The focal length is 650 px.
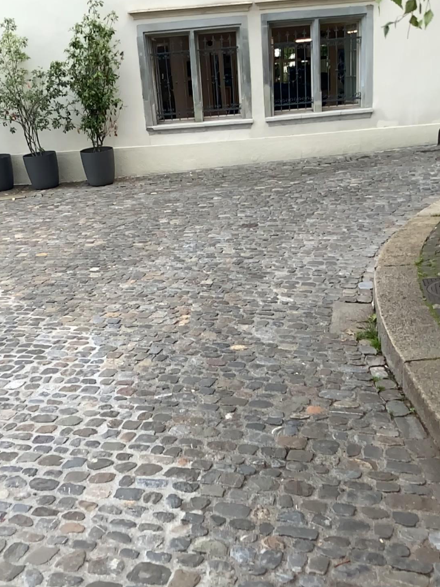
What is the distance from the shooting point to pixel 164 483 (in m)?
2.60

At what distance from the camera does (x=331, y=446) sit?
9.15 ft

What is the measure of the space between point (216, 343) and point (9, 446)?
1.45 meters

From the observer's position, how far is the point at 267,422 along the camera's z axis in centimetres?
303

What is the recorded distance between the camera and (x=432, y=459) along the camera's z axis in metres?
2.63

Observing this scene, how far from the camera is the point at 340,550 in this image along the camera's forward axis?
213cm

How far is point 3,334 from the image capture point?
4.46m

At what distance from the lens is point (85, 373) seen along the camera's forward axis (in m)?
3.72

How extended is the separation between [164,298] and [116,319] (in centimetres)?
50

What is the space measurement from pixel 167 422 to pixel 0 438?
32.4 inches

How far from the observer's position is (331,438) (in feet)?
9.40

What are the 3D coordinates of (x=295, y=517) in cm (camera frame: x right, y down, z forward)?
(27, 81, 233)

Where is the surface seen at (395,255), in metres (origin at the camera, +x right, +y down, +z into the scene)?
(1.34, -0.29, 4.98)

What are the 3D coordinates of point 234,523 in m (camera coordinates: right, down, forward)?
(0.05, 0.84, 2.32)

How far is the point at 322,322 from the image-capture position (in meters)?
4.29

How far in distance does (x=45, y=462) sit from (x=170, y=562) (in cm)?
94
